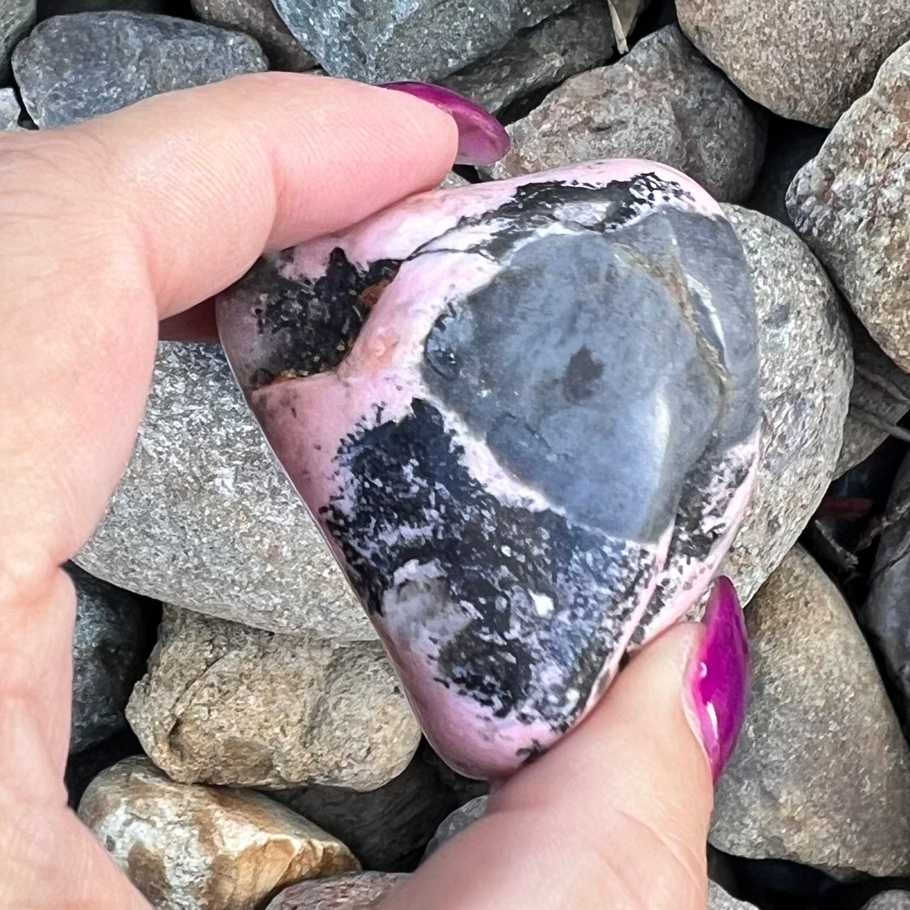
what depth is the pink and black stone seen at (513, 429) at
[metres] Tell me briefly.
Depth: 0.151 m.
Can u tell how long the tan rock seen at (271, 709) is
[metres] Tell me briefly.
Estimated 0.041 m.
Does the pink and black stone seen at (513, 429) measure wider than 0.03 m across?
yes
